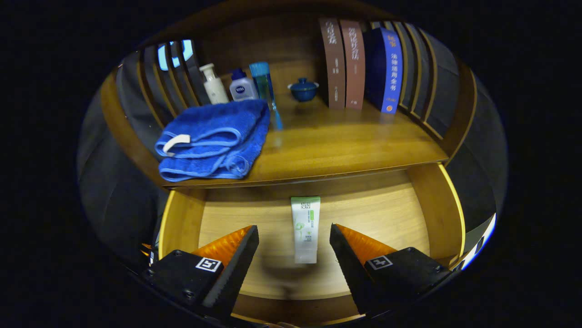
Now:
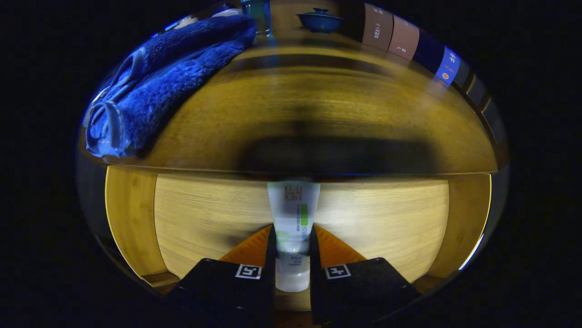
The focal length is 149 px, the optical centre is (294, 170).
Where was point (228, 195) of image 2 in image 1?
[262, 211]
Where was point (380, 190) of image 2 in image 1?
[353, 199]
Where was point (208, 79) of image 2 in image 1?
[260, 151]
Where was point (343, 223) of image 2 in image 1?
[333, 221]
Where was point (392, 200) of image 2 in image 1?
[363, 204]
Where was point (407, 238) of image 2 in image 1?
[385, 228]
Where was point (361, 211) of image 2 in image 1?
[343, 212]
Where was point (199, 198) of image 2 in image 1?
[241, 216]
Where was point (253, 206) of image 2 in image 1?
[278, 216]
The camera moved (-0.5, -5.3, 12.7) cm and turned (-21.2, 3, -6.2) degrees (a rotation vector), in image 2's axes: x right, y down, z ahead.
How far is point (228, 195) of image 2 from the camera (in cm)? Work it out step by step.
In image 1: (262, 211)
Lens distortion: too large to triangulate
Estimated depth ≈ 16.2 cm
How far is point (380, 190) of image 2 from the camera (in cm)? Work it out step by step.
In image 1: (353, 199)
Lens distortion: too large to triangulate
Estimated depth ≈ 15.7 cm
